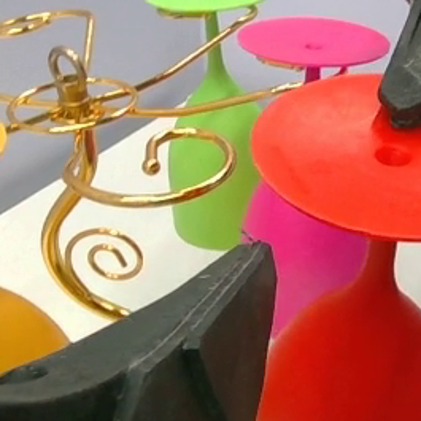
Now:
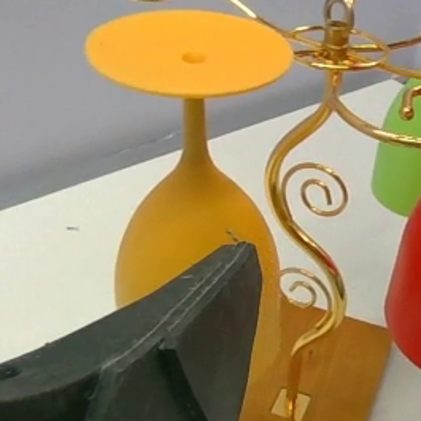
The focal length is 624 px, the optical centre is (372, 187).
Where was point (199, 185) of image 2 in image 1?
out of view
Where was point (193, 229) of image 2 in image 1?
out of view
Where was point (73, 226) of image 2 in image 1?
out of view
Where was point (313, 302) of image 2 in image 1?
hidden
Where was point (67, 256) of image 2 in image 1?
out of view
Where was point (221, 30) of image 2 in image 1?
out of view
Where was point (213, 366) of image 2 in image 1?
on the gripper
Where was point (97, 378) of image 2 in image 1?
on the gripper
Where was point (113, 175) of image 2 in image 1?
out of view
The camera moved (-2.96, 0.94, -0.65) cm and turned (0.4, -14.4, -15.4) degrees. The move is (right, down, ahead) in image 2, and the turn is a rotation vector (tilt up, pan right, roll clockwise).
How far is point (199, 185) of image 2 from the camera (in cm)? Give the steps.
In image 1: out of view, so can't triangulate
Depth ≈ 26.7 cm
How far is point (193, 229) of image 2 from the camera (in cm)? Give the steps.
In image 1: out of view, so can't triangulate
Depth ≈ 26.7 cm
